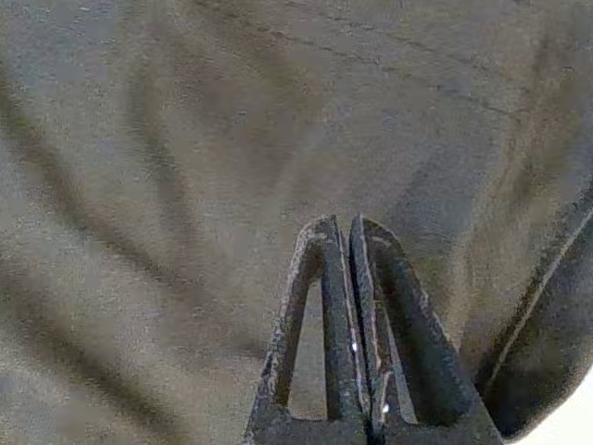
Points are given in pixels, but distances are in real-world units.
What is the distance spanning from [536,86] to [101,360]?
12.5 centimetres

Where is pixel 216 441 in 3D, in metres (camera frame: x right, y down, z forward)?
(-0.021, 0.057, 0.153)

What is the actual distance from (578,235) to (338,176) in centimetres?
6.4

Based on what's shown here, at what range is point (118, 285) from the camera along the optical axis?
14.3 cm

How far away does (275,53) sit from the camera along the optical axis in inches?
5.43

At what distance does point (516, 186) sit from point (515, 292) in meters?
0.028

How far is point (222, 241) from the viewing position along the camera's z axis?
144mm

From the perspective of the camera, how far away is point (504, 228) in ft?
0.493

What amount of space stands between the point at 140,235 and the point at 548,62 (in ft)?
0.348

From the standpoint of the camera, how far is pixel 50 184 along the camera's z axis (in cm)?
13.9

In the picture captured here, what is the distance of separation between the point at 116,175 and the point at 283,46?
0.161ft

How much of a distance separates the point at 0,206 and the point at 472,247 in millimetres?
111

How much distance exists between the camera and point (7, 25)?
13.4 centimetres

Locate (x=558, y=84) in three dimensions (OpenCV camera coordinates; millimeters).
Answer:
(63, -33, 145)

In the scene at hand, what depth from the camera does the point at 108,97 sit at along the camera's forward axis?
13.6cm

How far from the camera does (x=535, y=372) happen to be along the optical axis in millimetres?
158

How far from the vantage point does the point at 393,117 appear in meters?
0.139

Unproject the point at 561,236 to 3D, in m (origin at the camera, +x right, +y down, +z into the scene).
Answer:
(0.067, 0.004, 0.150)
